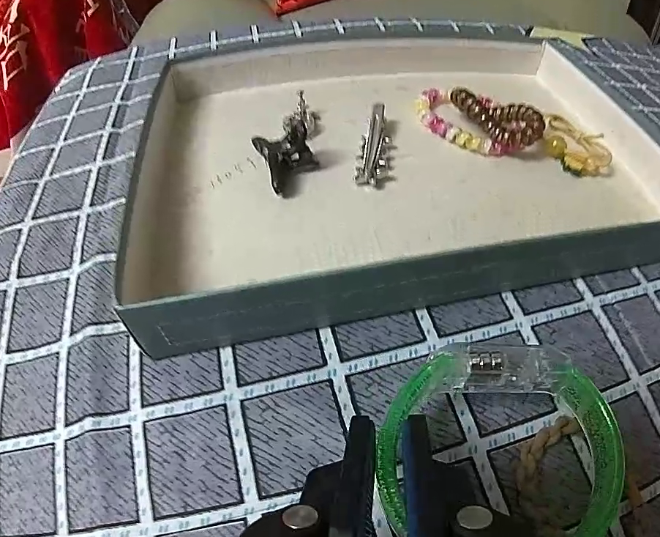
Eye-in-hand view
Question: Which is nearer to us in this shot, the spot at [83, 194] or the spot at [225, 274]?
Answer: The spot at [225, 274].

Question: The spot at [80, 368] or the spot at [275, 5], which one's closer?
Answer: The spot at [80, 368].

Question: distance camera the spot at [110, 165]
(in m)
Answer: 0.254 m.

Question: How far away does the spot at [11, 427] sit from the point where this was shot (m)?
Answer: 0.149 m.

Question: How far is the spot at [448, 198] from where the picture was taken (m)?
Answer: 0.215 m.

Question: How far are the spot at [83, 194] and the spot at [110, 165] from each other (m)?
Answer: 0.028 m.

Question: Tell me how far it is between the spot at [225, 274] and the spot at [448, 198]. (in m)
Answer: 0.112 m.

